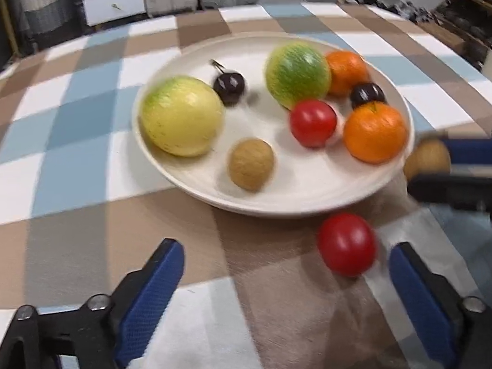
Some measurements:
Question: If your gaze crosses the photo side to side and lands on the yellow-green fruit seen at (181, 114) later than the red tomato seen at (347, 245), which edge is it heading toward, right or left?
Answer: left

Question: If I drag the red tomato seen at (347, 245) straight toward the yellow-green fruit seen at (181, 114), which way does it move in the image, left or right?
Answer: left

